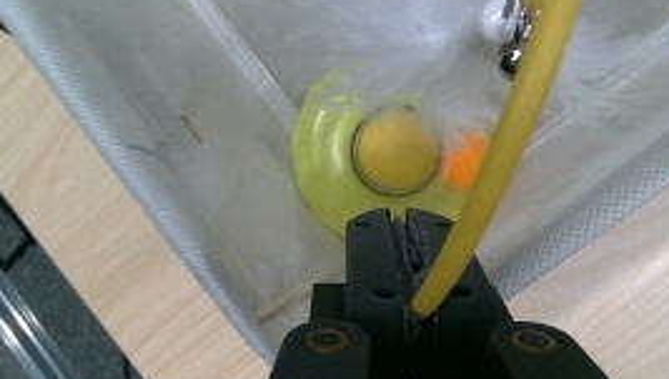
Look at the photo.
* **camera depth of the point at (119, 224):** 35.0 cm
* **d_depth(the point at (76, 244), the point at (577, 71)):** 7.6 cm
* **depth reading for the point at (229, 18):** 31.9 cm
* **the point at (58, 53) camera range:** 13.3 cm
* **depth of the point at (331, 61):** 30.8 cm
